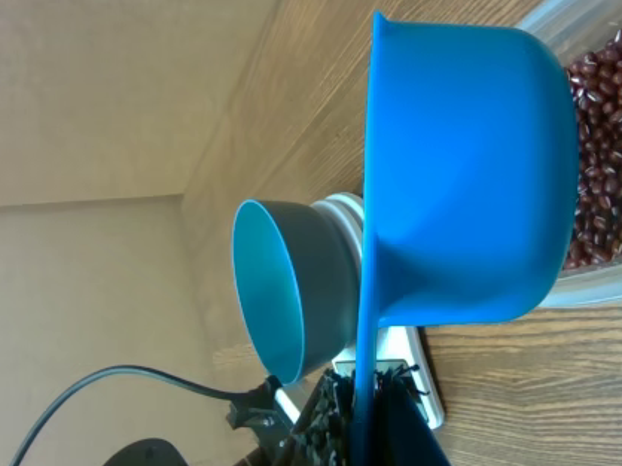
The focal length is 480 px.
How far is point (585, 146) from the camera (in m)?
0.224
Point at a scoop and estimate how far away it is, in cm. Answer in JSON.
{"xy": [470, 183], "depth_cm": 9.2}
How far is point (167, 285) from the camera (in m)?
1.032
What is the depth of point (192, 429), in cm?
99.8
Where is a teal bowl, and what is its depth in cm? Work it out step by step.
Location: (295, 265)
Edge pixels: (286, 203), (307, 372)
Size in the image = √((307 − 286)² + (372 − 203)²) = 170 px
Real size ≈ 13.7 cm
Distance from the camera = focal length × real size ÷ size in the image = 480 × 13.7 ÷ 170 = 38.7 cm
